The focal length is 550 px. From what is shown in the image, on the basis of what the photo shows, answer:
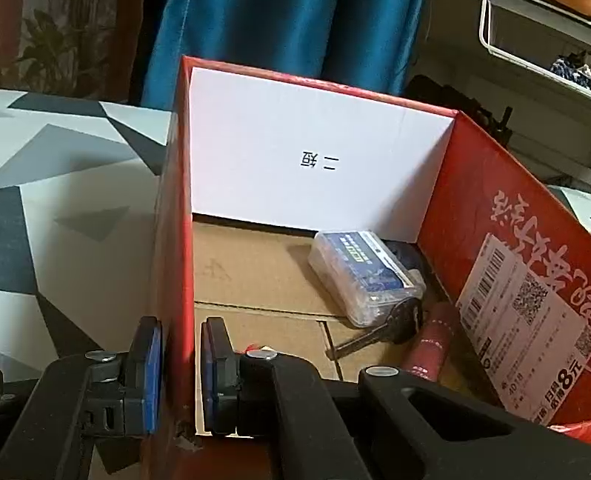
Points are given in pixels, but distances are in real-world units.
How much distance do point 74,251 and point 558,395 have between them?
32.1 centimetres

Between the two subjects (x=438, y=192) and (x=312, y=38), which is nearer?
(x=438, y=192)

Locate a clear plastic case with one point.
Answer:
(366,265)

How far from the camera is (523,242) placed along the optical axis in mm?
342

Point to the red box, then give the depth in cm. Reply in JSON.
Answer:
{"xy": [551, 232], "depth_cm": 31.6}

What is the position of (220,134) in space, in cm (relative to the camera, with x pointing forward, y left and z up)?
(39.0, 5.3, 7.5)

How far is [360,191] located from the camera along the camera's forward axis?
0.435m

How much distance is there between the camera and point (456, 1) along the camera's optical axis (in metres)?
1.228

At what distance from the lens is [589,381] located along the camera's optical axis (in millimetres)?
259

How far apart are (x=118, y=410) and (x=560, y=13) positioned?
90.2 cm

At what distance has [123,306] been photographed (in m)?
0.324

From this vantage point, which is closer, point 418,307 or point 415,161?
point 418,307

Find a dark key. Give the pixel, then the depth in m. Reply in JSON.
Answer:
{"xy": [381, 332], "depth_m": 0.360}

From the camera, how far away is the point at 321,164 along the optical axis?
417mm

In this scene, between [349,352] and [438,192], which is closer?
[349,352]

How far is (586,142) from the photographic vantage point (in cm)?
128.4

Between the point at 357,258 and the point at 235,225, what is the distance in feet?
0.328

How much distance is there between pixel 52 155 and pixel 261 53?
0.276 meters

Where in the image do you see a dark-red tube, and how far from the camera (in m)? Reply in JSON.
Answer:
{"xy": [432, 339], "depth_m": 0.338}

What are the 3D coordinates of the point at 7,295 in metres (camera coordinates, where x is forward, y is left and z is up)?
(0.300, 0.171, -0.036)

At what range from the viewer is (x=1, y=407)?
0.077m
